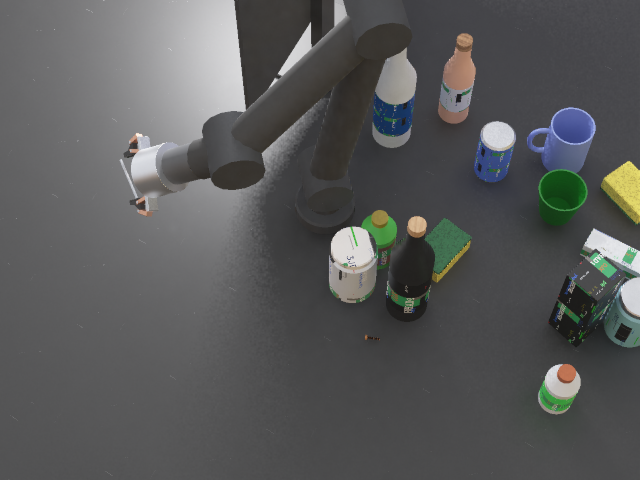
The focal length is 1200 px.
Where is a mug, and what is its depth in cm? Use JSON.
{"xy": [570, 131], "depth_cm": 232.3}
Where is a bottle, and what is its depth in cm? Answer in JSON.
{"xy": [382, 235], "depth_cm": 213.4}
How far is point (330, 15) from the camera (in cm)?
238.4
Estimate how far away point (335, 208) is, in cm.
219.8
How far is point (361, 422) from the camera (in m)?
2.09
